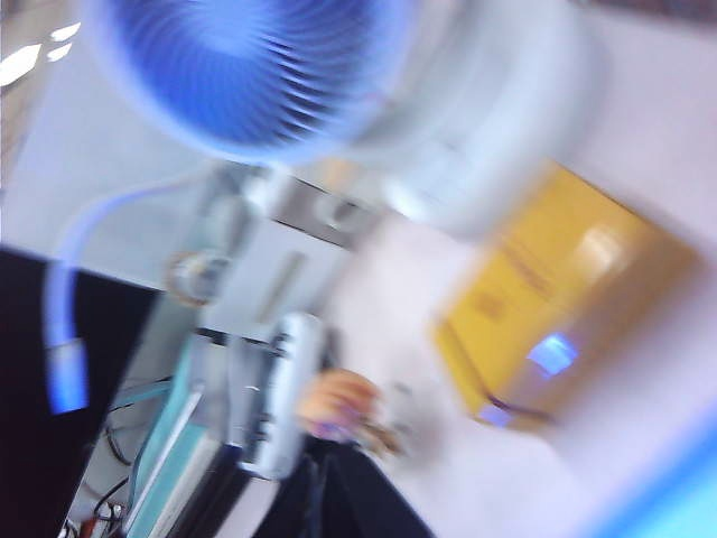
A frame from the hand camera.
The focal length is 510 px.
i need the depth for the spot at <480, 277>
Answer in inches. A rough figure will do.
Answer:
12 inches.
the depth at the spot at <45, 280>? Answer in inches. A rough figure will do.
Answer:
23 inches.
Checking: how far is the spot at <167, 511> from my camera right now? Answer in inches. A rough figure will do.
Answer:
29 inches.
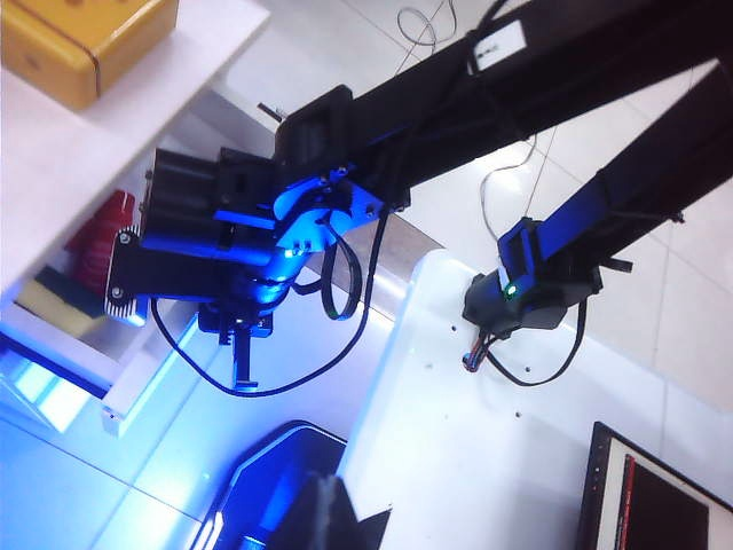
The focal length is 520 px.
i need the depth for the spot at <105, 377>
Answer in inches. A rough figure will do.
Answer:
19 inches.
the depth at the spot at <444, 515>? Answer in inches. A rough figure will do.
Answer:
18 inches.
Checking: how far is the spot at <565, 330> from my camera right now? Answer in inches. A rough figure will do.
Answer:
23 inches.
